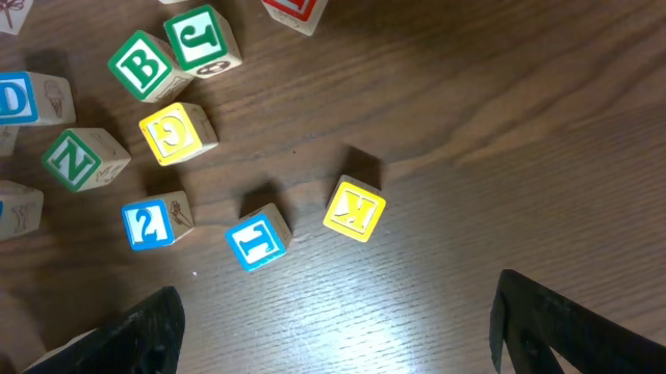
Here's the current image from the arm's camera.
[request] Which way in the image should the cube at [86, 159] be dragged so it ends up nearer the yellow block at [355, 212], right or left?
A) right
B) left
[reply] A) right
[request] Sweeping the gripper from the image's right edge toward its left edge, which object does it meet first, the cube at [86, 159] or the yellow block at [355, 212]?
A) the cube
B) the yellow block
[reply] B) the yellow block
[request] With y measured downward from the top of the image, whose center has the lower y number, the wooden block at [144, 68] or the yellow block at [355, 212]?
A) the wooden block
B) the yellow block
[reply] A) the wooden block
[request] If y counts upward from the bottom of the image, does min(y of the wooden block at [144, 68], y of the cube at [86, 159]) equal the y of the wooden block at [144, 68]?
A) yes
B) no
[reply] B) no
